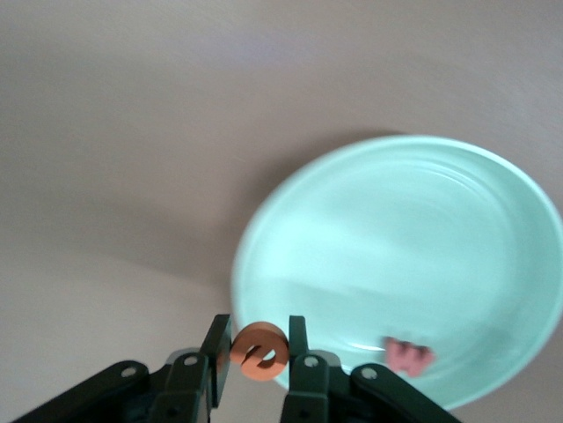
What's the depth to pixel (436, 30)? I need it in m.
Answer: 0.179 m.
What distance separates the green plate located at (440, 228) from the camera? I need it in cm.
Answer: 20.9 cm.
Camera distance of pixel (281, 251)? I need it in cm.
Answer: 21.5 cm.
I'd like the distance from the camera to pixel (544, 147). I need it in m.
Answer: 0.197 m.
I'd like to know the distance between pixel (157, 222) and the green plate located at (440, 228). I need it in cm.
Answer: 18.0 cm.
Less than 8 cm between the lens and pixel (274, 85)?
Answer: No.
